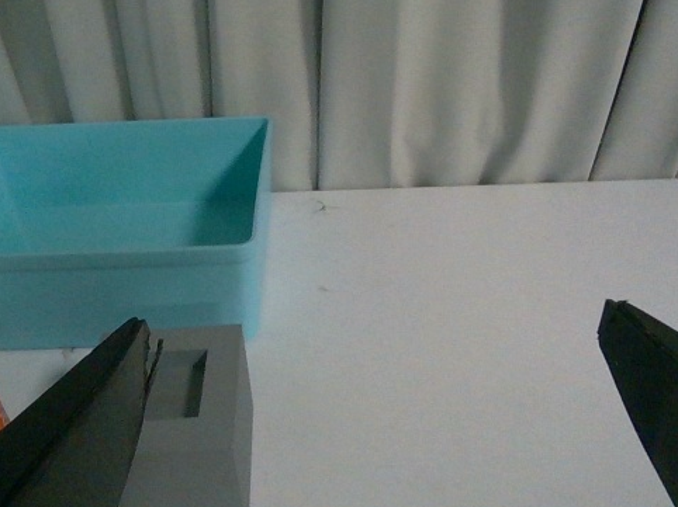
Input: I need to point straight at the gray cube at [189, 478]. How much left/right, how much up/down, in inches? Use a full sentence.
Output: To aim the arm at the gray cube at [189, 478], jog it 2.7 inches left and 7.6 inches down.
Input: If the end effector travels 4.8 inches straight along where it's pointed, does it stop short of the gray cube at [189, 478]?
Output: no
